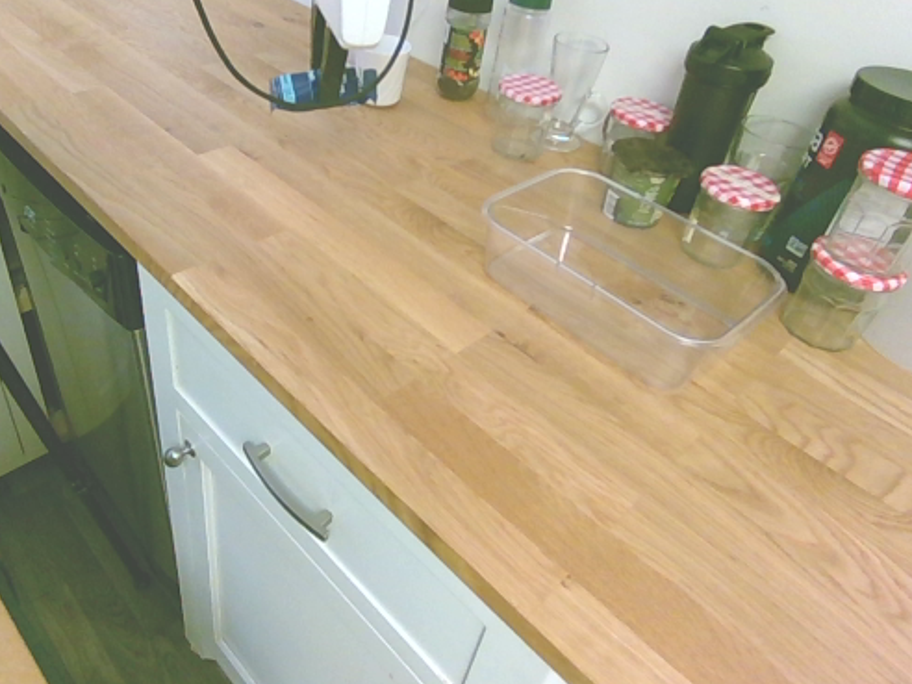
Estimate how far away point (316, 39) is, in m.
0.728
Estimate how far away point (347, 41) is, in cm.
62.0
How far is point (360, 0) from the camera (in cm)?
59.8
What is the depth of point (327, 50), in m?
0.695
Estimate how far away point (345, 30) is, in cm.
61.0
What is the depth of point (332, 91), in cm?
73.7
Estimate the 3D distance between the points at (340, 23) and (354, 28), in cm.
1.3
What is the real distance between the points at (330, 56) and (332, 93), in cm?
4.6
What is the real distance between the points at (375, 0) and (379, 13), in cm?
1.2
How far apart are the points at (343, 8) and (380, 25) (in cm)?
3.6
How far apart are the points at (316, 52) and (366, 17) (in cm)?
14.0
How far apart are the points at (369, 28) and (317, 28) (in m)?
0.124
